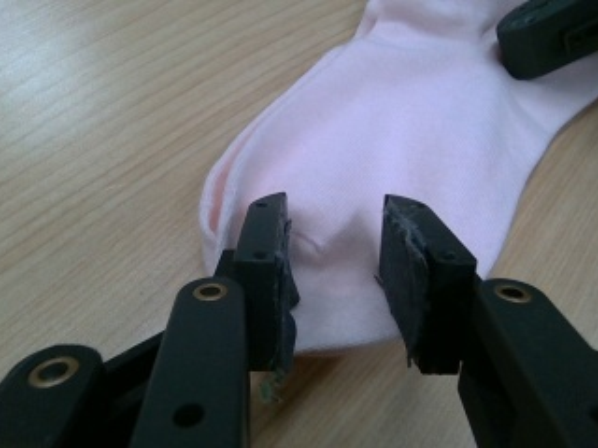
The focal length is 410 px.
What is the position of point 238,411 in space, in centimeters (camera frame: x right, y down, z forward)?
(-0.7, 2.2, 4.8)

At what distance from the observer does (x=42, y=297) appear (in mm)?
101

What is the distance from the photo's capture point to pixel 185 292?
0.226ft

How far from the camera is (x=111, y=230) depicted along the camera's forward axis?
0.369ft

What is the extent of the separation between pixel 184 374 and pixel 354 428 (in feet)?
0.19

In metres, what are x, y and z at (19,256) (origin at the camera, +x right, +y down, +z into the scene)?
(-0.074, 0.009, 0.105)

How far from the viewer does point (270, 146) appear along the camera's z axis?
116 mm

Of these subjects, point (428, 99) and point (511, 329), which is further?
point (428, 99)

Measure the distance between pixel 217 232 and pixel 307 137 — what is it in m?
0.04

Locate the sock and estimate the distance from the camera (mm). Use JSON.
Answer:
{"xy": [404, 122], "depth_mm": 134}

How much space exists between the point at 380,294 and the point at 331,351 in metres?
0.02

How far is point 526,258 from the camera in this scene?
0.12 metres

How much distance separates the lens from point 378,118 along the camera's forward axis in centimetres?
13.4

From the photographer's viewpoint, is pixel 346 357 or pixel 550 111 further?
pixel 550 111

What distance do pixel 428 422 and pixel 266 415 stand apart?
3.9 cm

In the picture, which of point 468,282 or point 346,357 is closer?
point 468,282

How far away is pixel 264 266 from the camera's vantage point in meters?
0.07

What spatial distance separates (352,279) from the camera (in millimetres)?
99
